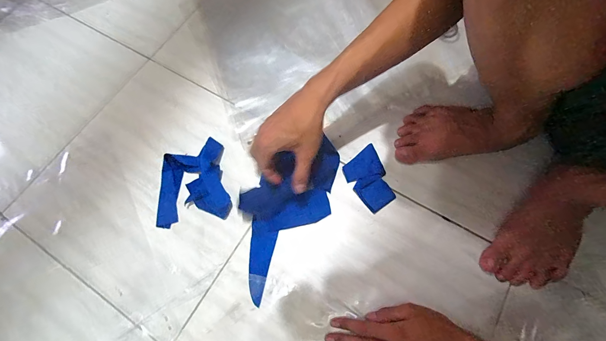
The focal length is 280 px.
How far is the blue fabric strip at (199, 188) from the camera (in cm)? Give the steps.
Opposite edges: (220, 143), (157, 227)
Real size ≈ 18.3 cm
Size in pixels = √((220 − 157)² + (227 − 143)²) = 105 px
Depth = focal length × real size ÷ size in pixels = 280 × 18.3 ÷ 105 = 48.8 cm
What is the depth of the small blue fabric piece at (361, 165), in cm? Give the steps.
Opposite edges: (344, 175), (379, 158)
Real size ≈ 7.0 cm
Size in pixels = √((379 − 344)² + (175 − 158)²) = 39 px
Depth = focal length × real size ÷ size in pixels = 280 × 7.0 ÷ 39 = 50.3 cm
